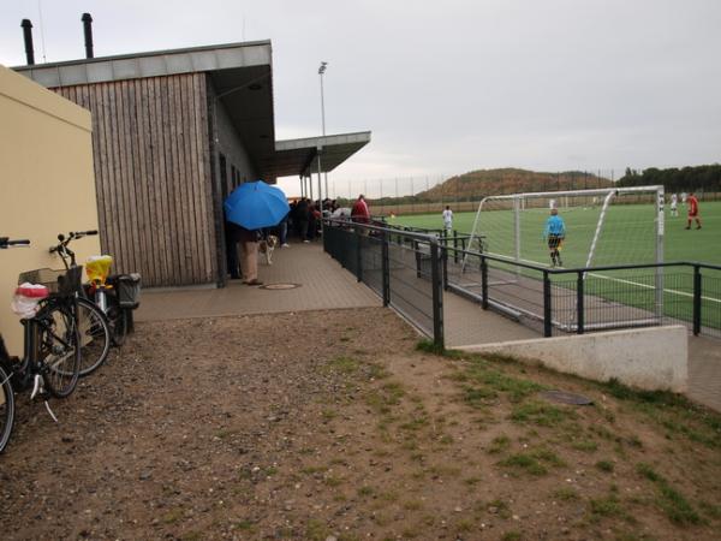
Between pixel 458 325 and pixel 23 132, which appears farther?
pixel 458 325

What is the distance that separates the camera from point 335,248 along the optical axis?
1633 cm

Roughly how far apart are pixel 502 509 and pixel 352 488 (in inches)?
34.0

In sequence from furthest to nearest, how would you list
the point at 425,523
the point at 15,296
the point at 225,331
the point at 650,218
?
the point at 650,218 > the point at 225,331 > the point at 15,296 > the point at 425,523

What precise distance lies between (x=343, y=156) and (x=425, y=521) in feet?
90.4

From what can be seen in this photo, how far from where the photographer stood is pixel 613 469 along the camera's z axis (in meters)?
4.22

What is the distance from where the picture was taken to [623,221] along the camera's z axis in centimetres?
3092

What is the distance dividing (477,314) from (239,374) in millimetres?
5163

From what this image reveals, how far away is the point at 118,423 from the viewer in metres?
4.80

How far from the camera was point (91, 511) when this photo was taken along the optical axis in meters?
3.60

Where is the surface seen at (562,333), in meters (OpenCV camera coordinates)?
(2.63, 0.82, 8.50)

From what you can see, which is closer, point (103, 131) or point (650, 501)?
point (650, 501)

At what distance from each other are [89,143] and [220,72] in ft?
13.9

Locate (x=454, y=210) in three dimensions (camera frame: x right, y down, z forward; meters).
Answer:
(10.65, -6.72, 73.94)

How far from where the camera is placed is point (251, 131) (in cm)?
1981

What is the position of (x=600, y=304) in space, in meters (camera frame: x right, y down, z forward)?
(3.26, 0.47, 8.91)

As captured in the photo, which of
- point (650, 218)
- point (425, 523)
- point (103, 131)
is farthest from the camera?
point (650, 218)

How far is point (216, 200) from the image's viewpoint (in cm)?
1144

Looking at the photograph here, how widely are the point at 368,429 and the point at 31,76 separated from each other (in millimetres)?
9208

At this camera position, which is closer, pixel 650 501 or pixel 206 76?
pixel 650 501

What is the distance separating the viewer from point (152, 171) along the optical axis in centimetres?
1113

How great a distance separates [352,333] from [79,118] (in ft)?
12.7

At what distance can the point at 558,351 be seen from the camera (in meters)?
6.90
